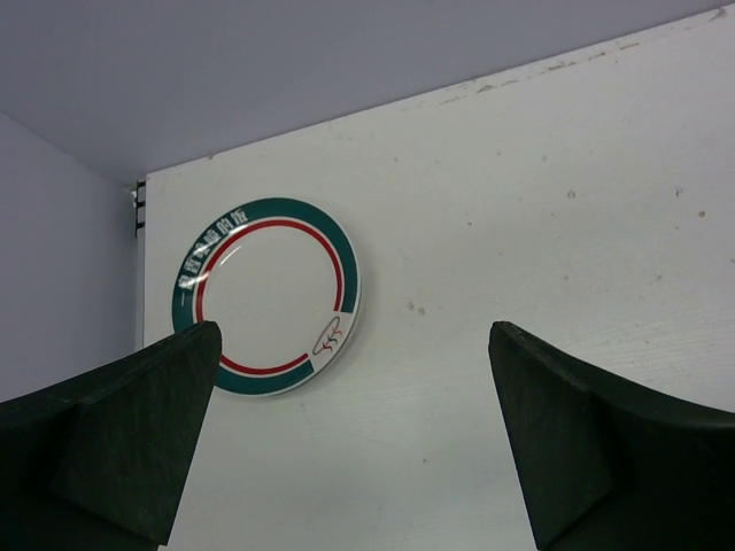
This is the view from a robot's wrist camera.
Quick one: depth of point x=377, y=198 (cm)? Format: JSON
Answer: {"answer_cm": 46.8}
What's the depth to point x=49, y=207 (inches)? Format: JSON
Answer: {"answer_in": 18.0}
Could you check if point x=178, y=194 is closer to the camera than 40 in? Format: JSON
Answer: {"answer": true}
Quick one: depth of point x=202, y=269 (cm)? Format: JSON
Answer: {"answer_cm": 47.0}
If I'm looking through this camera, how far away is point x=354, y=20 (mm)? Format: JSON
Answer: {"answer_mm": 399}
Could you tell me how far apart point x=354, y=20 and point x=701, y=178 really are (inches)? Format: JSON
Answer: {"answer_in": 13.4}
